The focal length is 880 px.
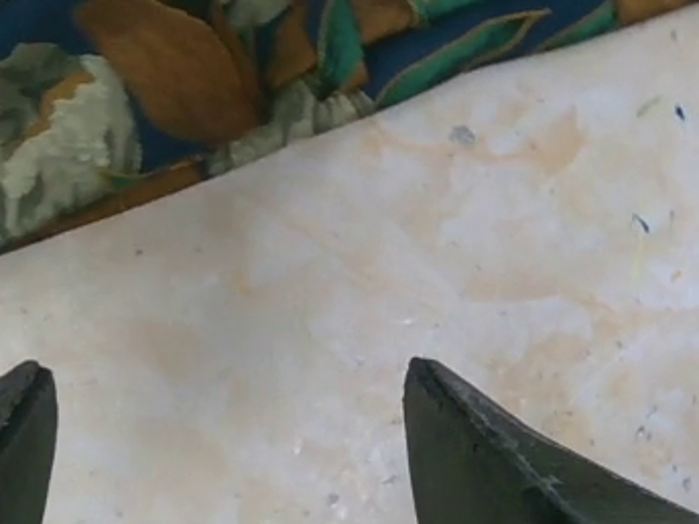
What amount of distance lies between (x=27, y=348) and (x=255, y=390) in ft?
0.21

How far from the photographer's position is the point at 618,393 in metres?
0.27

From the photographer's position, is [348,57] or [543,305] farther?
[543,305]

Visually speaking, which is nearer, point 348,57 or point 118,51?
point 118,51

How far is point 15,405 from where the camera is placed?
0.381ft

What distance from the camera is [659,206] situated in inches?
10.46

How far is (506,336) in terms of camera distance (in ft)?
0.86

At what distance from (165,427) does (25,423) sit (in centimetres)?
12.9

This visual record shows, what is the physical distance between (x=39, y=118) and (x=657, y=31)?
0.18 meters

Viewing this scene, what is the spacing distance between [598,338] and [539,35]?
0.09m

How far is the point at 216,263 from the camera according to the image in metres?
0.25

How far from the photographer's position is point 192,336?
0.811ft

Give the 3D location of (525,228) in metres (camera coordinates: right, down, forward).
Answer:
(0.050, -0.010, 0.260)

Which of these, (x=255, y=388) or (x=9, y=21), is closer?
(x=9, y=21)

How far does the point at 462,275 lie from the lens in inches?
10.16

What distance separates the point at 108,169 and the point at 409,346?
0.11m

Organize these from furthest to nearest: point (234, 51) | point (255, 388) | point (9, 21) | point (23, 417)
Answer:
1. point (255, 388)
2. point (234, 51)
3. point (9, 21)
4. point (23, 417)

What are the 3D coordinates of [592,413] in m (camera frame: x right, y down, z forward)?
(0.070, 0.044, 0.266)

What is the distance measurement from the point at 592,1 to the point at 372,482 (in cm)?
14.9

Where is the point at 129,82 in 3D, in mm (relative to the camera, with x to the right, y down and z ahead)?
(-49, -40, 189)

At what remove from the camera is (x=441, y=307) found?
25.8cm

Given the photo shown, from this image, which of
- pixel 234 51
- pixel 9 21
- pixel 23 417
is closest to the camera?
pixel 23 417

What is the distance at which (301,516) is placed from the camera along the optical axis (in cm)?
25.5
